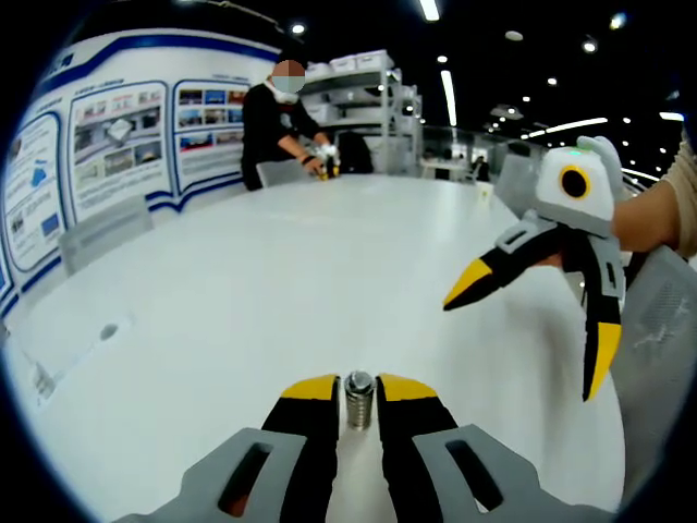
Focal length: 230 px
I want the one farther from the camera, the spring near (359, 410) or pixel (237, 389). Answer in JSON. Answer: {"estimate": "pixel (237, 389)"}
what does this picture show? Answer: A gripper holds a small metal spring over a white table, with another gripper on the right and a person working in the background.
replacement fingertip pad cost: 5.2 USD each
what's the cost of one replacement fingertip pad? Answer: One replacement fingertip pad costs 5.2 USD.
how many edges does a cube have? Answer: A cube has 12 edges.
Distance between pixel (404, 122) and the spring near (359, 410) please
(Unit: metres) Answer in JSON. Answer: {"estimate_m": 3.376}
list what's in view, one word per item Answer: table, spring, grippers, person, chairs, shelves, posters, lights
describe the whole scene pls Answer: It's a wide-angle view of an indoor workspace with a big white table, a dark ceiling and bright lights. In front, yellow-tipped black fingers pinch a small metal coil, and a similar handheld gripper is on the right. Behind the table, a person in black stands near shelves and a wall covered in blue and white posters.
